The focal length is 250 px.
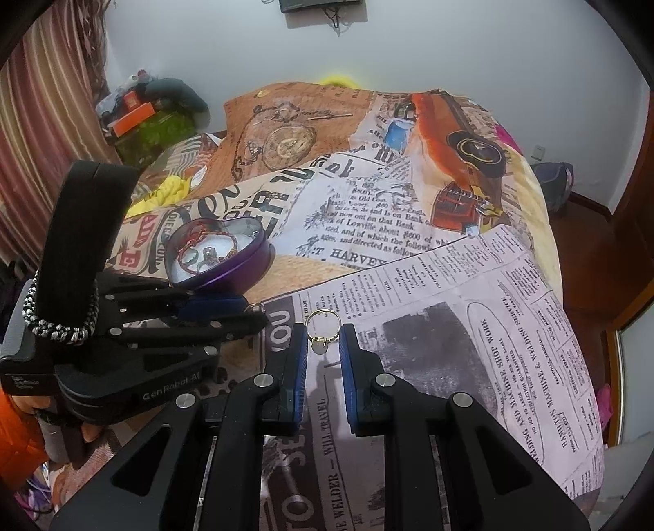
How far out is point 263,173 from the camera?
1.661ft

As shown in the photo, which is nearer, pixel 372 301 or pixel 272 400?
pixel 272 400

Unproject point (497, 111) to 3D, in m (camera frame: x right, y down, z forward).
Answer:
(0.952, -0.848, 0.889)

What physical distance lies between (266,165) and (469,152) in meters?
0.45

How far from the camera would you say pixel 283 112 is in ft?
1.71

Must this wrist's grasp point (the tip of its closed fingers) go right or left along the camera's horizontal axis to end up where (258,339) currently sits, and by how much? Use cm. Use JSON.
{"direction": "left", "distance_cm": 4.5}

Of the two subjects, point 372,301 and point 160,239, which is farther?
point 160,239

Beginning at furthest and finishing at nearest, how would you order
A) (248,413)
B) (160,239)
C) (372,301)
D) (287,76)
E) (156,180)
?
(287,76) > (156,180) > (160,239) > (372,301) > (248,413)

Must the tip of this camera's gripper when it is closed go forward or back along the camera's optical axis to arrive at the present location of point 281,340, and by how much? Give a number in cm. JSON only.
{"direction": "forward", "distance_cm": 4.2}

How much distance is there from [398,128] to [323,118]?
0.17m

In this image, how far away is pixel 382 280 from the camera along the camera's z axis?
0.20 m

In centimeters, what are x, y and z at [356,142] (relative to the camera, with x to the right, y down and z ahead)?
(6.6, -22.2, 39.8)

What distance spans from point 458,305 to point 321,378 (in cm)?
11.1

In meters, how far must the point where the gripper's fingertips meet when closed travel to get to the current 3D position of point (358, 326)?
0.05

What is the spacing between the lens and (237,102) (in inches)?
21.95

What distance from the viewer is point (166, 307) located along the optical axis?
0.510 ft

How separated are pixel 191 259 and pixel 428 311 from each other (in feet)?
0.66

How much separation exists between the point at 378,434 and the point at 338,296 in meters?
0.13

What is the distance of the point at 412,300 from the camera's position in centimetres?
17.8

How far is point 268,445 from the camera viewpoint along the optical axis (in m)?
0.11

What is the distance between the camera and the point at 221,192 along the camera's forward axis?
0.34 m

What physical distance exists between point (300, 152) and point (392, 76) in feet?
3.21

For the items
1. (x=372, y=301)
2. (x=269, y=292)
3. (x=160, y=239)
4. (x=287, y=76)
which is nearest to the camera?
(x=372, y=301)

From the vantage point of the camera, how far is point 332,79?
1068 mm

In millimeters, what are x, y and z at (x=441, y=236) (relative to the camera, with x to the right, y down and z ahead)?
(117, -32, 220)

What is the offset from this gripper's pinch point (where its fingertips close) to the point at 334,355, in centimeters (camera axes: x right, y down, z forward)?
(0.9, 2.0, 2.9)

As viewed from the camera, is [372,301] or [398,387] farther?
[372,301]
